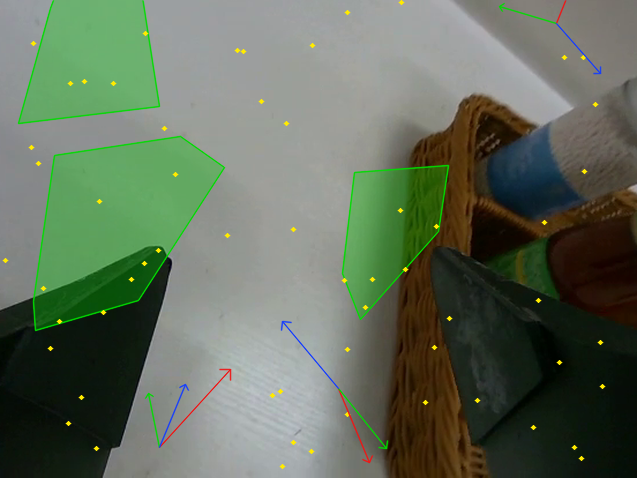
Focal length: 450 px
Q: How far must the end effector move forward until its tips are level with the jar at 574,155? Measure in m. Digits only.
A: 0.115
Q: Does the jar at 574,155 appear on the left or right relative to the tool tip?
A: right
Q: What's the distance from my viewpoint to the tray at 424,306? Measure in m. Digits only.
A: 0.278
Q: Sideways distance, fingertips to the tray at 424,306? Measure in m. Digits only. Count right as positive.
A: 0.075
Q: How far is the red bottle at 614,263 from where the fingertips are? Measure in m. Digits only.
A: 0.176
